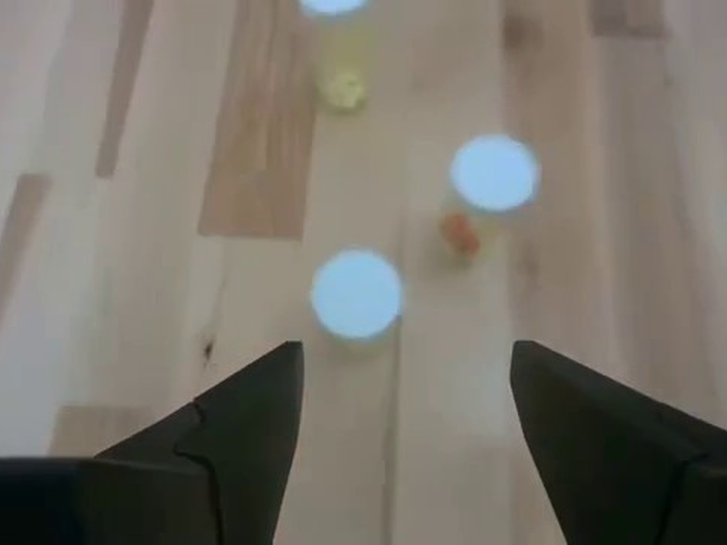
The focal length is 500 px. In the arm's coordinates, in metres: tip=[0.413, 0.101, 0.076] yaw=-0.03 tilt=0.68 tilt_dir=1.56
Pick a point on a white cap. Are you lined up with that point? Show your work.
White cap: at (355, 294)
Going straight down, the gripper lands at: (395, 393)
Error right in the image ≈ -0.014 m
Error up in the image ≈ 0.024 m
Image right, in the arm's axes = (cos(yaw), sin(yaw)) = (cos(-0.03), sin(-0.03)) = (1.000, -0.030)
Image up, in the arm's axes = (-sin(yaw), cos(yaw)) = (0.030, 1.000)
Move = error right * image right + error up * image up = -0.014 * (1.000, -0.030) + 0.024 * (0.030, 1.000) = (-0.013, 0.024) m
New position = tip + move = (0.413, 0.101) + (-0.013, 0.024) = (0.400, 0.125) m
Length of the move = sqrt((-0.013)^2 + 0.024^2) = 0.027 m
Lined up (within 0.02 m)? 0.027 >= 0.02, so no
